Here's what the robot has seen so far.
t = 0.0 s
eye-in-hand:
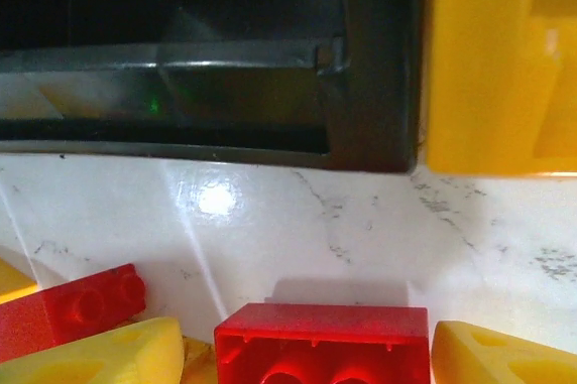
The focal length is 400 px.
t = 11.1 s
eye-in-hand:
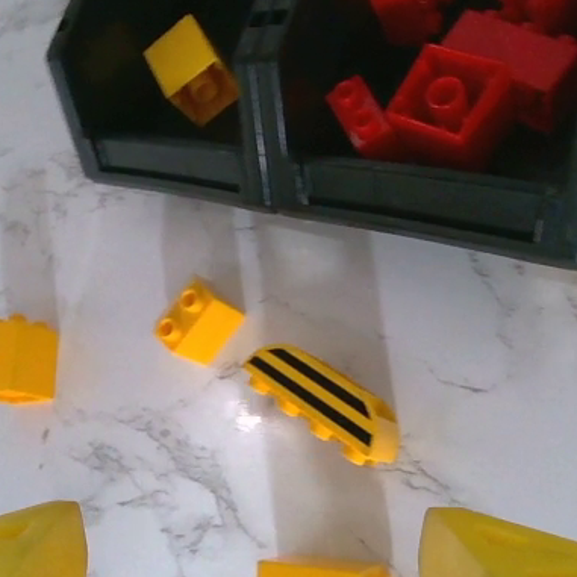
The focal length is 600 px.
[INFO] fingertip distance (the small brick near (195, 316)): 17.3 cm.
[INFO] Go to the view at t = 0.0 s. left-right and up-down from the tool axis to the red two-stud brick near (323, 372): Right: 0.3 cm, down: 0.3 cm.
